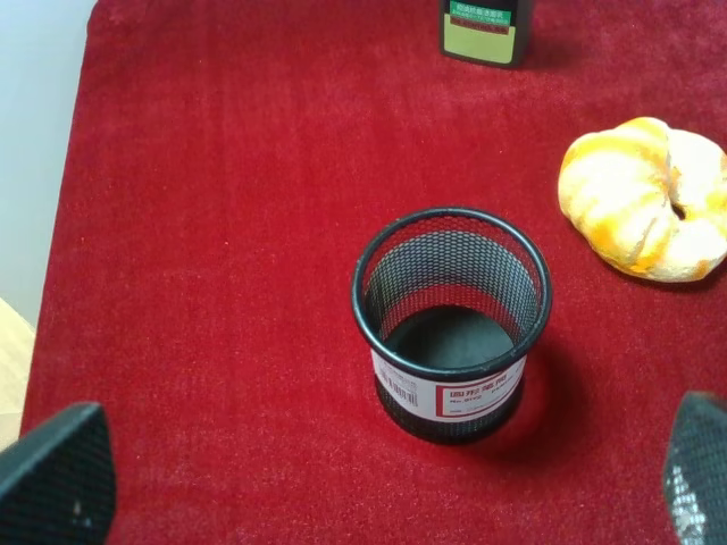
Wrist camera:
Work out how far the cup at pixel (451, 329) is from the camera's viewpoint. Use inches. 15.7 inches
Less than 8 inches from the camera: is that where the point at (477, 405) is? no
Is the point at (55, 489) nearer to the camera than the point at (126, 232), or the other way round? the point at (55, 489)
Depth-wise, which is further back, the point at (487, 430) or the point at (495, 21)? the point at (495, 21)
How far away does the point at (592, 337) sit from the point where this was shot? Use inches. 15.7 inches
